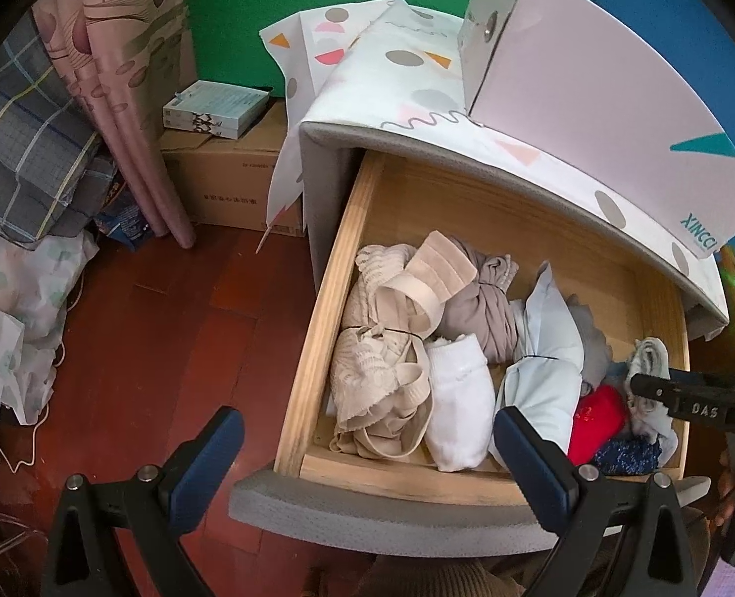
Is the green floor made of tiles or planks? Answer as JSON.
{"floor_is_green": false, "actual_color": "reddish brown"}
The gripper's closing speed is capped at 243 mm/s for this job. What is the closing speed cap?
The closing speed is capped at 243 mm/s.
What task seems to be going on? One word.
Organizing
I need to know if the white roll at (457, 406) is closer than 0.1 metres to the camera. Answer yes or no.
No.
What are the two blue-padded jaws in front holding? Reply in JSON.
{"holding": null}
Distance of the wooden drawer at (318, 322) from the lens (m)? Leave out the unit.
0.181
